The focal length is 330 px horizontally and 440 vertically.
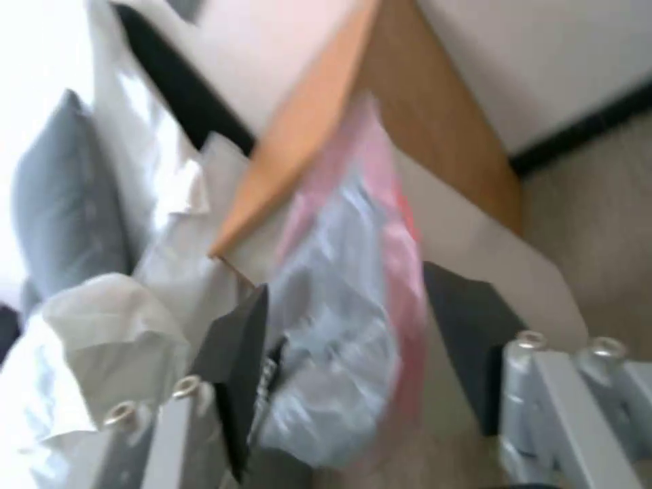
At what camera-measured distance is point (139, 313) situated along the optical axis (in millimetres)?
523

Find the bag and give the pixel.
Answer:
(339,327)

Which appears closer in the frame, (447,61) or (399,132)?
(399,132)

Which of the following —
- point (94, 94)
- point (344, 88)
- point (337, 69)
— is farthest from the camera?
point (94, 94)

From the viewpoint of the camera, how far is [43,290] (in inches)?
26.59

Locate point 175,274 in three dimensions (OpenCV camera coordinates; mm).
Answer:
(-302, 42, 655)

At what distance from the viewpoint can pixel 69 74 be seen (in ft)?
2.383

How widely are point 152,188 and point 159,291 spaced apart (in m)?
0.210

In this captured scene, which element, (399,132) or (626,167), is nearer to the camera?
(399,132)

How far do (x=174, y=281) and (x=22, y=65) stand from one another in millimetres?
630

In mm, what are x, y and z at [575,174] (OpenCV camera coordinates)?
(463, -100, 608)

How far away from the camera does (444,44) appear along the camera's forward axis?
590 mm

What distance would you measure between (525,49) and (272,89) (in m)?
0.513

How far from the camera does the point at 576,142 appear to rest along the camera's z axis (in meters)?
0.615

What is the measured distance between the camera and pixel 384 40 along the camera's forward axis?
458 millimetres

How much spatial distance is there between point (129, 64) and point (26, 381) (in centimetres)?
53.6

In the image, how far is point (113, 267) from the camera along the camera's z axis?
0.692 m

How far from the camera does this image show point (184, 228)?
2.272 feet
